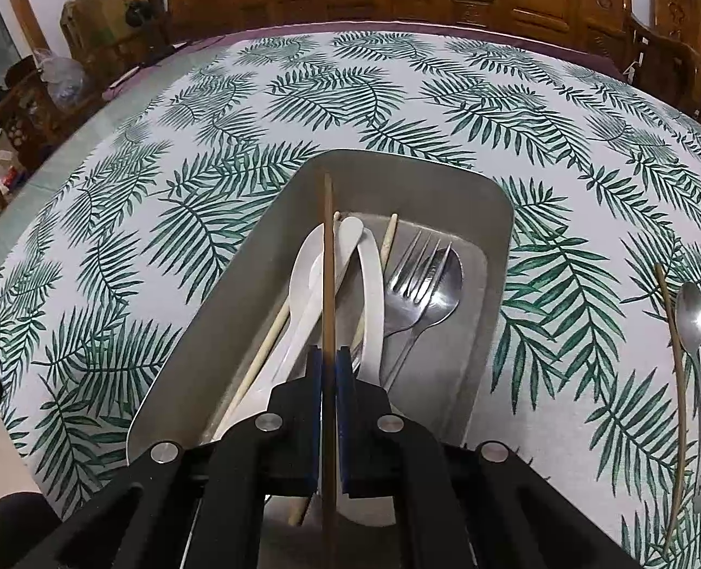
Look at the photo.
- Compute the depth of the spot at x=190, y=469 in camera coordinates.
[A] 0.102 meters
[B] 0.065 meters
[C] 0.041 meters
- B
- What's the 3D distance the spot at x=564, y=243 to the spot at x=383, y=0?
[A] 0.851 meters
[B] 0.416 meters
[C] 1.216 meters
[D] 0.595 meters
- C
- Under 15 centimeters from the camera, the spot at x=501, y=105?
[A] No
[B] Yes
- A
